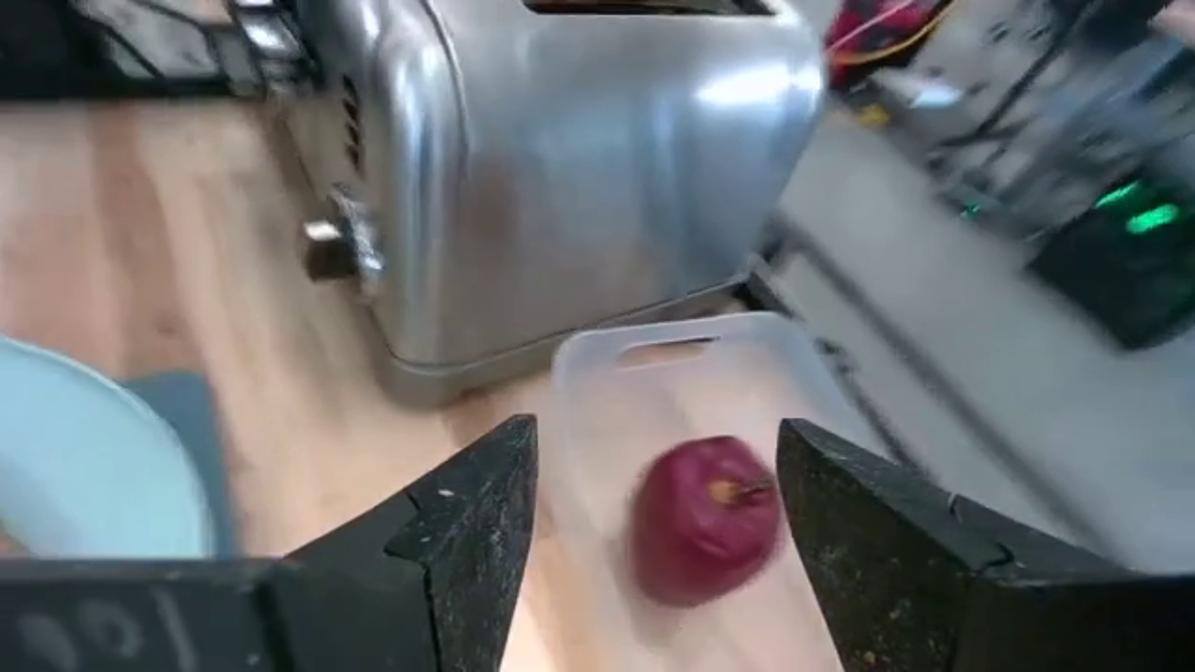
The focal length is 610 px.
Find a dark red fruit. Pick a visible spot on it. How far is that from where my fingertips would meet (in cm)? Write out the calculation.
Where the fingertips would meet: pixel (666, 446), depth: about 10.9 cm
Dark red fruit: pixel (706, 519), depth: about 23.3 cm
Ahead = object depth - fingertip depth = 23.3 - 10.9 = 12.4 cm
Right of the fingertips: about 2.8 cm
Down from the fingertips: about 5.0 cm
Total distance = sqrt(ahead^2 + right^2 + down^2) = sqrt(12.4^2 + 2.8^2 + 5.0^2) = 13.7 cm
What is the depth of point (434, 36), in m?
0.21
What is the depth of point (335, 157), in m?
0.28
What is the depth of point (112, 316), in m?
0.31
